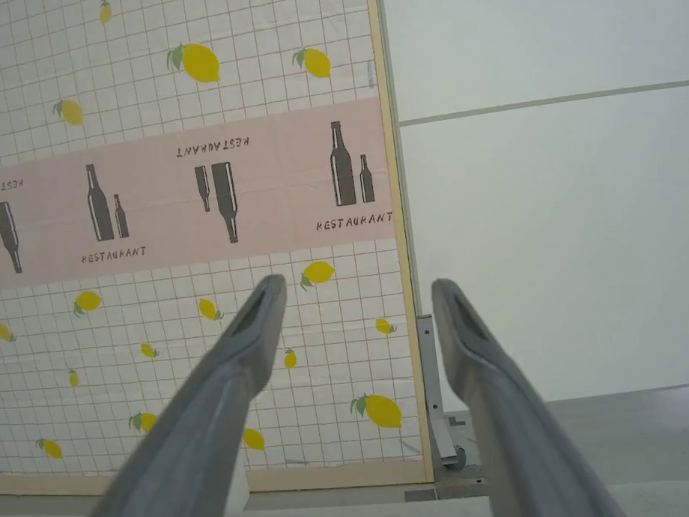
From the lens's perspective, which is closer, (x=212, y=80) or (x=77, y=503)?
(x=212, y=80)

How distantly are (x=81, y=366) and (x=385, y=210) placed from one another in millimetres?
891

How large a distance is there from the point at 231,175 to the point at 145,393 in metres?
0.608

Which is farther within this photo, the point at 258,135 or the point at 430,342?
the point at 430,342

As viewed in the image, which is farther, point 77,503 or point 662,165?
point 77,503

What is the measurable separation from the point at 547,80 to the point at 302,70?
1.960ft

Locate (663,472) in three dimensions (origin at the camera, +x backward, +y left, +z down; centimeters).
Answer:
(-77.3, -69.3, 46.5)

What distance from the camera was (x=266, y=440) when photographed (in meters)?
0.934

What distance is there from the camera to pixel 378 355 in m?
0.867

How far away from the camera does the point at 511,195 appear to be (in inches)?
36.97

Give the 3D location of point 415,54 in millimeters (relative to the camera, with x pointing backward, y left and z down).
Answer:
(-910, -179, -510)

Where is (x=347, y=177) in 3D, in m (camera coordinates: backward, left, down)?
(-0.828, -0.008, -0.181)

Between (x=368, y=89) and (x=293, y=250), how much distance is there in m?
0.396

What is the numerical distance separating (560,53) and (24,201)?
54.43 inches

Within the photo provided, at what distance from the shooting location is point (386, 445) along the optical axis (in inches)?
35.19

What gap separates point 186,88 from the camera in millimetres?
837

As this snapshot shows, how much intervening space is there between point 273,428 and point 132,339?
42.5 cm

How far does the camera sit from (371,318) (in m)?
0.859

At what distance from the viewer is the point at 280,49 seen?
807mm

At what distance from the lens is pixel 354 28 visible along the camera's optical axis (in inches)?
31.07

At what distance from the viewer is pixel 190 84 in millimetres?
835
